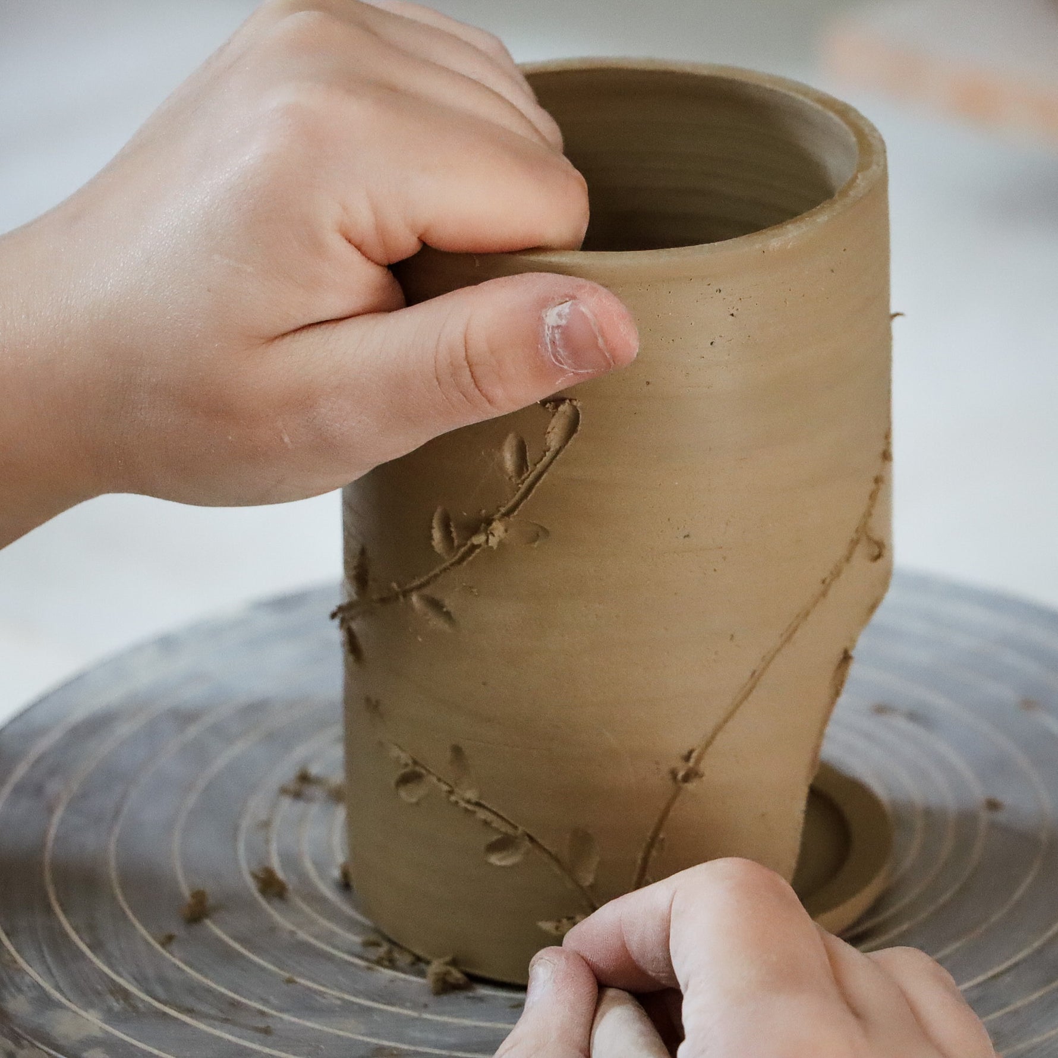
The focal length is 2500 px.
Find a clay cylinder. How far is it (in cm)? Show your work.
Location: (633, 531)
Edge pixels: (468, 969), (798, 87)
Size in the image = sqrt((798 - 468)^2 + (969 - 87)^2) = 942 px
Real size ≈ 17.5 cm
Distance from the camera = focal length * real size / size in the image = 2500 * 17.5 / 942 = 46.4 cm
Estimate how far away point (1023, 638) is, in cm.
59.1
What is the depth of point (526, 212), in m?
0.43
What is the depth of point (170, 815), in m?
0.54
